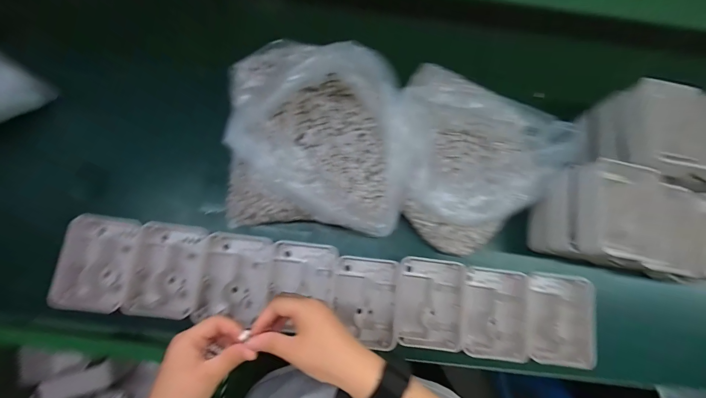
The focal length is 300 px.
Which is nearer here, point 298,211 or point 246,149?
point 246,149

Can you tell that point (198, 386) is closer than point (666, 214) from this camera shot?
Yes

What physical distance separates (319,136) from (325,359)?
0.311 metres

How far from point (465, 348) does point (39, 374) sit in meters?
0.748

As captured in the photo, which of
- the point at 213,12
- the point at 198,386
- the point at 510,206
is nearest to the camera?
the point at 198,386

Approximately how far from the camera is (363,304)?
474 mm

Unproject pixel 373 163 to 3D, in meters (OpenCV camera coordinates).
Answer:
(0.031, -0.054, 0.460)

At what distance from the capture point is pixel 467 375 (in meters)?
1.082

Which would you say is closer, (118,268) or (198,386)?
(198,386)

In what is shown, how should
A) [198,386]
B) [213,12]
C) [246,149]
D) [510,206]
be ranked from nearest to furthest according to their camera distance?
[198,386]
[246,149]
[510,206]
[213,12]

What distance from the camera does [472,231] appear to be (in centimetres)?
46.1

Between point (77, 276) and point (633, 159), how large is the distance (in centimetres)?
80.4

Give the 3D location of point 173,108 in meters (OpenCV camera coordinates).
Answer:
(-0.565, -0.285, 0.958)

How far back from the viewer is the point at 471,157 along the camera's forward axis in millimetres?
498

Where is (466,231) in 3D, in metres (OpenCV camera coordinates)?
(0.172, 0.049, 0.459)

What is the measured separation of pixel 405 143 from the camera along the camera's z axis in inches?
16.85

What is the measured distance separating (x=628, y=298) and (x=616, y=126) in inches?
13.92

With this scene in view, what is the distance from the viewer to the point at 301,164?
42.5cm

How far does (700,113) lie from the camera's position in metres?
0.432

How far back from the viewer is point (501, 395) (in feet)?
3.452

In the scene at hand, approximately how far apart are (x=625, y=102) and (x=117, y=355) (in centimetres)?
99.6

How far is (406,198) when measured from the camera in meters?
0.453

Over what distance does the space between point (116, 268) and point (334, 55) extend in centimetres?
44.6
